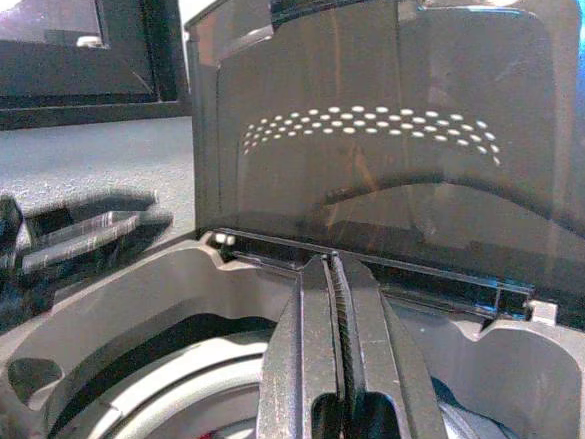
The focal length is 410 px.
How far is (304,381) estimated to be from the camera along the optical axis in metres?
0.069

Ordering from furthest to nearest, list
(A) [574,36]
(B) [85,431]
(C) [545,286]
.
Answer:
(B) [85,431]
(C) [545,286]
(A) [574,36]

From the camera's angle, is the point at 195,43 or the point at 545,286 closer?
the point at 545,286

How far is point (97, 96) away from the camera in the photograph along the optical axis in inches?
22.42

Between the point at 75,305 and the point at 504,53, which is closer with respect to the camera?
the point at 504,53

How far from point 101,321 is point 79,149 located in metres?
0.257

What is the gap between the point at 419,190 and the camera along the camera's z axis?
359 millimetres

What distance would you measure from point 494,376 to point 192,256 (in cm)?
33.2

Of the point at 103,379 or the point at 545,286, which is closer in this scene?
the point at 545,286

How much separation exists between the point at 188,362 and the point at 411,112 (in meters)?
0.374

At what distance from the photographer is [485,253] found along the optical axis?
342mm

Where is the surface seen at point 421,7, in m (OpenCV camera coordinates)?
(0.101, -0.167, 0.316)

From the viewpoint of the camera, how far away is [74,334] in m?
0.391

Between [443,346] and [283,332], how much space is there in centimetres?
30.1

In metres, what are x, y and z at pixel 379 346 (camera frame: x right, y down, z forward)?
(0.016, 0.023, 0.074)

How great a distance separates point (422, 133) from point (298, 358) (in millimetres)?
307

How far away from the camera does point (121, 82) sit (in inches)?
23.54

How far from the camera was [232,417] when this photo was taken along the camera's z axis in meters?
0.491

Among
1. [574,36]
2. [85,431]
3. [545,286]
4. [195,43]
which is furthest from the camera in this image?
[195,43]

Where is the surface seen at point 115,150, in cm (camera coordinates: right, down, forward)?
(-25.6, -10.0, 58.0)

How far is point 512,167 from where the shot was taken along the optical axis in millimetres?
310

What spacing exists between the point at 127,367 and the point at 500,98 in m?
0.452

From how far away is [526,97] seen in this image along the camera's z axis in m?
0.291
